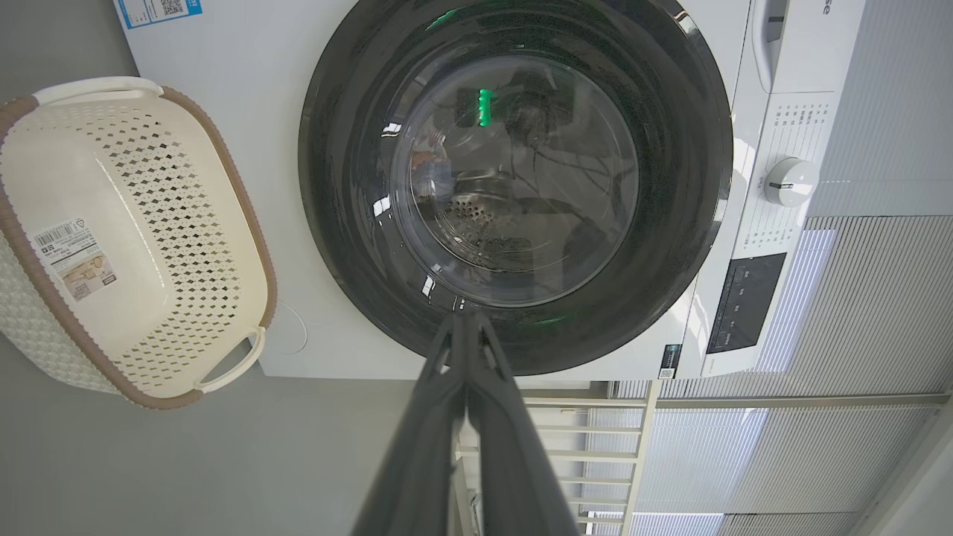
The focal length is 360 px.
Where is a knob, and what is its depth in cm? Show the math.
Position in the image: (792, 181)
Edges: (767, 175), (815, 189)
Apparent size = sqrt((815 - 767)^2 + (189 - 175)^2) = 50 px
Real size ≈ 5.0 cm
Depth = focal length * real size / apparent size = 360 * 5.0 / 50 = 36.0 cm
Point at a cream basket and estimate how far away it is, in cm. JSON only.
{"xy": [137, 274], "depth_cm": 43.1}
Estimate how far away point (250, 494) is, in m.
0.60
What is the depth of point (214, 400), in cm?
53.3
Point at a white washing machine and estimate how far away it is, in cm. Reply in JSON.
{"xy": [504, 155], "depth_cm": 44.0}
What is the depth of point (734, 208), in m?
0.40
